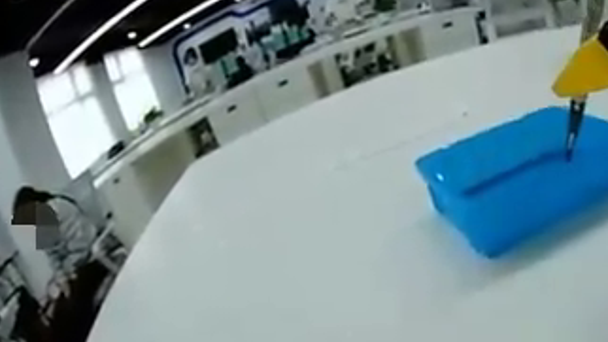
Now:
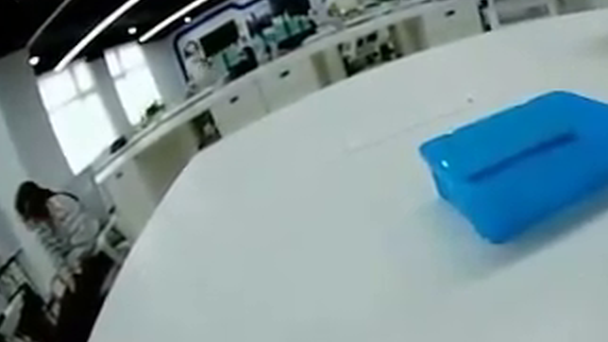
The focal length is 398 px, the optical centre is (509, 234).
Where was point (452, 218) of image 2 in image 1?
[447, 232]
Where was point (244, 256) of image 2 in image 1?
[241, 266]
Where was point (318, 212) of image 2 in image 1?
[314, 224]
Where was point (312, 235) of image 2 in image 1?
[308, 246]
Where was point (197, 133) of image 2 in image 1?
[194, 140]
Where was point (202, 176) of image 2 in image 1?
[200, 184]
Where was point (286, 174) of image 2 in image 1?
[283, 185]
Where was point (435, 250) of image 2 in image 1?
[430, 263]
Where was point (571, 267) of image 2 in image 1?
[564, 281]
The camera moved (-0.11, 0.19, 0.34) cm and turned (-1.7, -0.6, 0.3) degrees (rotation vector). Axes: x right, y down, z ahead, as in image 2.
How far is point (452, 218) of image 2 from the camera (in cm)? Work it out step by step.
In image 1: (447, 232)
Lens distortion: small
Without the rotation = (447, 232) rotated by (1.7, 0.6, -0.3) degrees = (451, 221)
Shift in y = 221 - 218 = 3 px, too small to triangulate
Estimated depth ≈ 34.4 cm
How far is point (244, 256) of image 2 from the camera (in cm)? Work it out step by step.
In image 1: (241, 266)
Lens distortion: too large to triangulate
Estimated depth ≈ 37.0 cm
